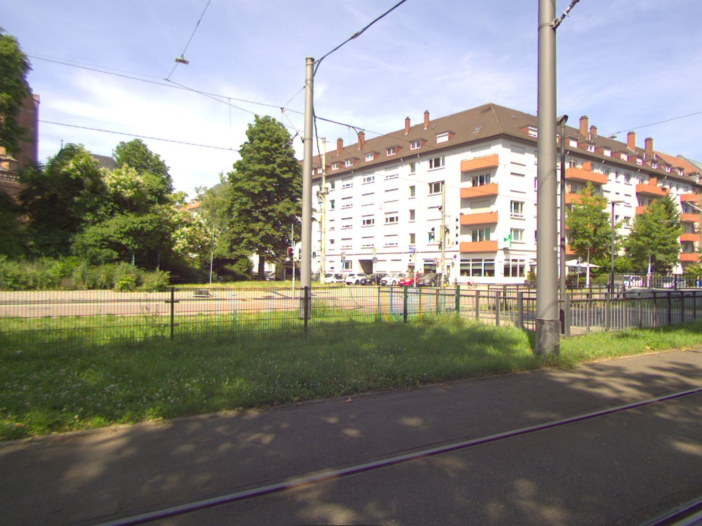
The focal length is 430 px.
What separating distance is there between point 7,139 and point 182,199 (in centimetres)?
1175

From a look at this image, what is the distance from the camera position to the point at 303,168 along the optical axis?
13.0 metres

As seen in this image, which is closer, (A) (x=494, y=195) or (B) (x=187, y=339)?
(B) (x=187, y=339)

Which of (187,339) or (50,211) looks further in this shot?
(50,211)

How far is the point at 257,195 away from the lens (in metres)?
40.6

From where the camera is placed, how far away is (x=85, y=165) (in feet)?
96.9

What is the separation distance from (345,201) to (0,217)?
136 feet

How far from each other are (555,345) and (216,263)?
38858 millimetres

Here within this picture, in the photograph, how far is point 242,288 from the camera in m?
29.0

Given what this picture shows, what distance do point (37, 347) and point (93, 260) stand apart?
2585cm

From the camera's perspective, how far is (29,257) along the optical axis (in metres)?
29.3

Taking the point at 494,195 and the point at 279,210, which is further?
the point at 494,195

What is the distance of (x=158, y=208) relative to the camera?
3143 cm

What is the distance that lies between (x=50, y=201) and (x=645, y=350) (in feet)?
126

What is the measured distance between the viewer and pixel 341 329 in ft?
30.3

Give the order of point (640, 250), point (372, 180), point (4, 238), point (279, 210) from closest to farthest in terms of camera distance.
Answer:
point (4, 238) → point (279, 210) → point (640, 250) → point (372, 180)

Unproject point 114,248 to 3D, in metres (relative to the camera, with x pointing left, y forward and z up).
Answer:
(16.91, 30.48, 0.98)

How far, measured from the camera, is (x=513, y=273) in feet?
154

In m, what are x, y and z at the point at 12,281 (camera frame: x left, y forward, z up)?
(19.53, 24.48, -1.04)

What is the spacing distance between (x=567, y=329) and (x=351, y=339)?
18.2 feet

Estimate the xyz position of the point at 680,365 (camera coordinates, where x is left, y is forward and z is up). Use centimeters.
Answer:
(-512, 684, -154)

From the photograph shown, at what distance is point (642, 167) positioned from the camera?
200ft

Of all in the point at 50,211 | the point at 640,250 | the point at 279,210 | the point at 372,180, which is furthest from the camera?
the point at 372,180
